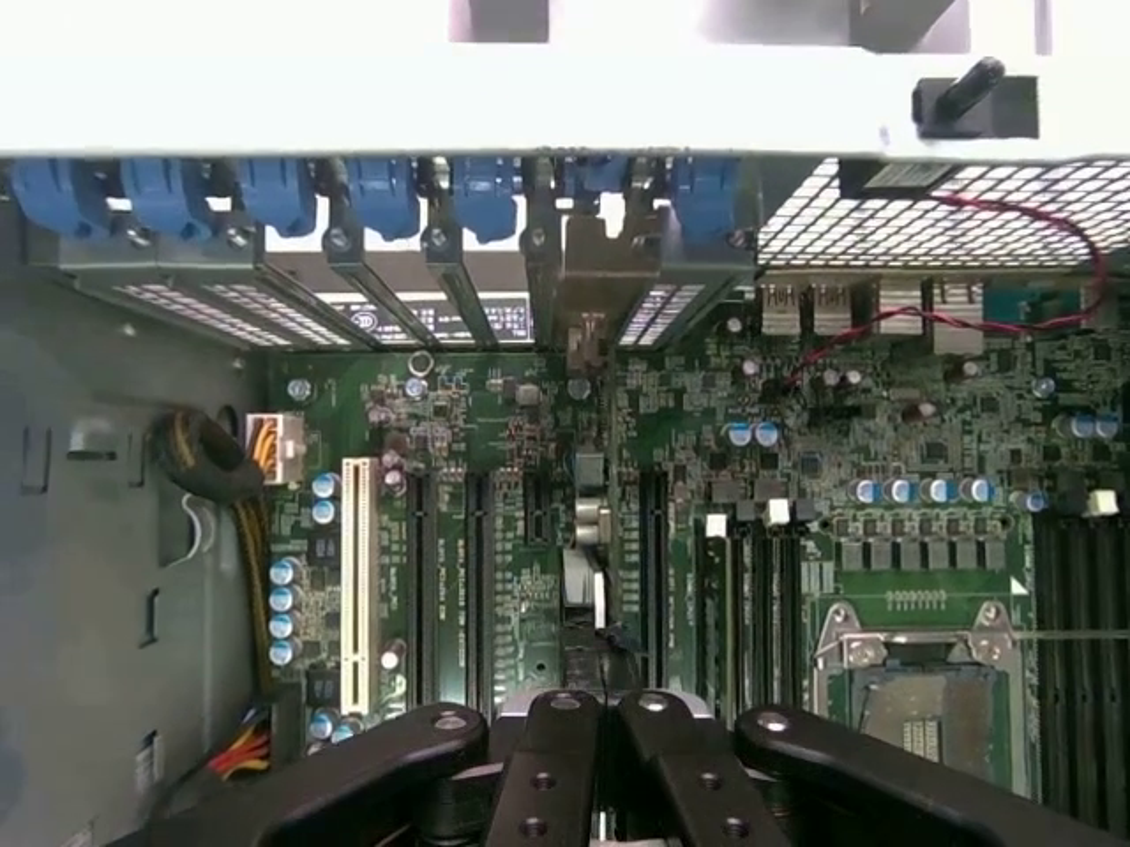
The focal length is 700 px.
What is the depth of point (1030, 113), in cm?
10.4
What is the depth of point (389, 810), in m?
0.090
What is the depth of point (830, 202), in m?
0.162
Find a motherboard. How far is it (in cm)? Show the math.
Position in the image: (837, 533)
Endpoints: (274, 511), (1118, 562)
Apparent span = √((1118 - 274)² + (562 - 511)²) = 846 px
Real span ≈ 30.3 cm
Distance from the camera = focal length × real span / apparent span = 700 × 30.3 / 846 = 25.1 cm
